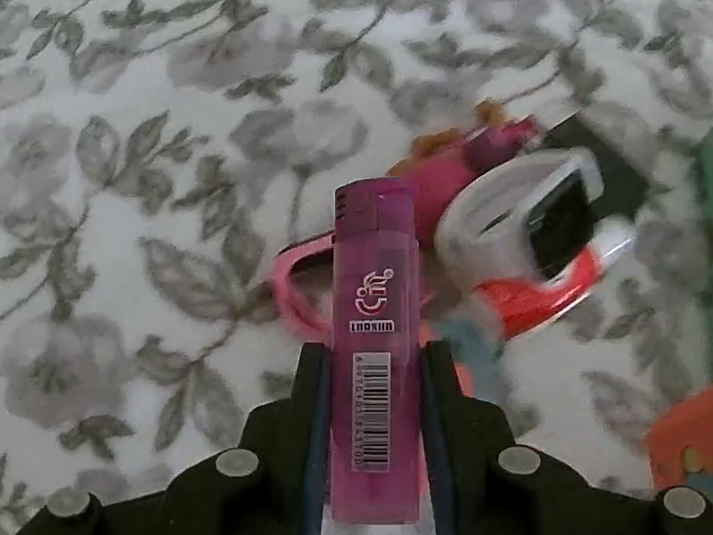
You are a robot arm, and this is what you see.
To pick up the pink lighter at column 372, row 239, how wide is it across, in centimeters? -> 2
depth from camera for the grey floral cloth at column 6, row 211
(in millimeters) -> 252
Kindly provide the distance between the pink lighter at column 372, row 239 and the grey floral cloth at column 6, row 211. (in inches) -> 9
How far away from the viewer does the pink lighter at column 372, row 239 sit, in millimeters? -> 125
